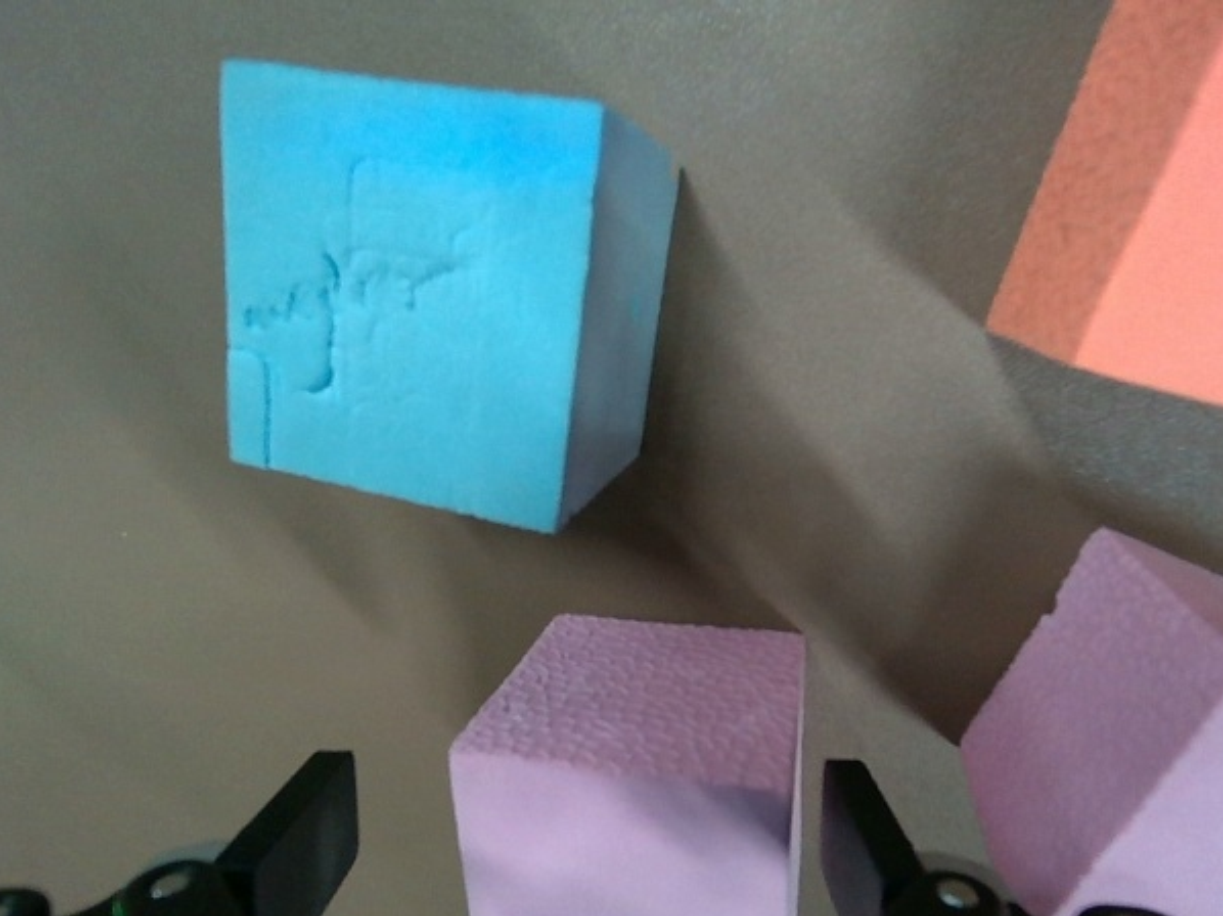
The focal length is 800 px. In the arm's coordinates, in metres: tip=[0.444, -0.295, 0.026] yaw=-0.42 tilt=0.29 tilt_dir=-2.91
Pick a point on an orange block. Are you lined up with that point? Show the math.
Orange block: at (1146, 277)
Spot straight below the gripper: (590, 798)
Gap right in the picture ≈ 0.081 m
Gap up in the picture ≈ 0.102 m
Picture right, in the arm's axes = (cos(yaw), sin(yaw)) = (cos(-0.42), sin(-0.42)) = (0.913, -0.408)
Picture up, in the arm's axes = (-sin(yaw), cos(yaw)) = (0.408, 0.913)
Move = gap right × picture right + gap up × picture up = 0.081 × (0.913, -0.408) + 0.102 × (0.408, 0.913) = (0.116, 0.060) m
Target = tip + move = (0.444, -0.295) + (0.116, 0.060) = (0.560, -0.235) m
Length of the move = √(0.116² + 0.060²) = 0.131 m
Lined up (within 0.02 m)? 0.131 ≥ 0.02, so no
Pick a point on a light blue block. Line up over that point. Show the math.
Light blue block: at (444, 254)
Spot straight below the gripper: (590, 798)
Gap right in the picture ≈ -0.010 m
Gap up in the picture ≈ 0.107 m
Picture right, in the arm's axes = (cos(yaw), sin(yaw)) = (cos(-0.42), sin(-0.42)) = (0.913, -0.408)
Picture up, in the arm's axes = (-sin(yaw), cos(yaw)) = (0.408, 0.913)
Move = gap right × picture right + gap up × picture up = -0.010 × (0.913, -0.408) + 0.107 × (0.408, 0.913) = (0.035, 0.102) m
Target = tip + move = (0.444, -0.295) + (0.035, 0.102) = (0.479, -0.193) m
Length of the move = √(0.035² + 0.102²) = 0.108 m
Already lined up (within 0.02 m)? 0.108 ≥ 0.02, so no
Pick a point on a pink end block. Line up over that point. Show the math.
Pink end block: at (626, 767)
Spot straight below the gripper: (590, 798)
Gap right in the picture ≈ 0.015 m
Gap up in the picture ≈ 0.026 m
Picture right, in the arm's axes = (cos(yaw), sin(yaw)) = (cos(-0.42), sin(-0.42)) = (0.913, -0.408)
Picture up, in the arm's axes = (-sin(yaw), cos(yaw)) = (0.408, 0.913)
Move = gap right × picture right + gap up × picture up = 0.015 × (0.913, -0.408) + 0.026 × (0.408, 0.913) = (0.024, 0.018) m
Target = tip + move = (0.444, -0.295) + (0.024, 0.018) = (0.468, -0.277) m
Length of the move = √(0.024² + 0.018²) = 0.030 m
Already lined up (within 0.02 m)? 0.030 ≥ 0.02, so no
